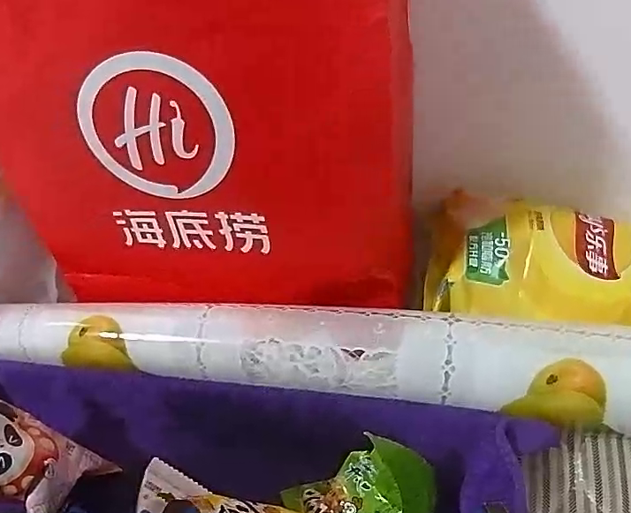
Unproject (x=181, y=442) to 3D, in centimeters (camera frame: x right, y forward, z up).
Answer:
(-7.5, 28.0, -10.0)

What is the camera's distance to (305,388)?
263 mm

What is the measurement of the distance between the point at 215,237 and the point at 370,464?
147mm

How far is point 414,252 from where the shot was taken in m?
0.36

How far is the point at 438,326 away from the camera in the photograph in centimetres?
25.3

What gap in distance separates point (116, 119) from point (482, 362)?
20.9cm

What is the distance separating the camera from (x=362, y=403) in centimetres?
25.7

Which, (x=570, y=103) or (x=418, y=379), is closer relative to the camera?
(x=418, y=379)

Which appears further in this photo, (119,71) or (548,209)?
(548,209)

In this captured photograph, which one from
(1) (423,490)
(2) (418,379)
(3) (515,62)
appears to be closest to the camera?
(1) (423,490)

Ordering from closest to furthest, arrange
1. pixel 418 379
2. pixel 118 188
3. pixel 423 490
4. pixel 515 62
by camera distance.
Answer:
pixel 423 490 → pixel 418 379 → pixel 118 188 → pixel 515 62

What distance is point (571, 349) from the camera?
234 mm

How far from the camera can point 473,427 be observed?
0.24 meters

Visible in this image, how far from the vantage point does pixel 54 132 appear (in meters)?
0.26

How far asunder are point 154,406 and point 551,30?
323 mm

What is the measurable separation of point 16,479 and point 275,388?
14.1cm

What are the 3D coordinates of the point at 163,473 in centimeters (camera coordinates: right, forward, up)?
(-7.6, 24.4, -10.4)

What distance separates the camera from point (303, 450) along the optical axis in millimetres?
264

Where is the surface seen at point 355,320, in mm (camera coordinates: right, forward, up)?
(19, 262, -31)

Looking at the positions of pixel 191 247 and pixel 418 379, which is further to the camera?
pixel 191 247

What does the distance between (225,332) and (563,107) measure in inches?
9.96

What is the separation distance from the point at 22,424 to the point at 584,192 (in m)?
0.38

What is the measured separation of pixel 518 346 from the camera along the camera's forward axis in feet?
0.79
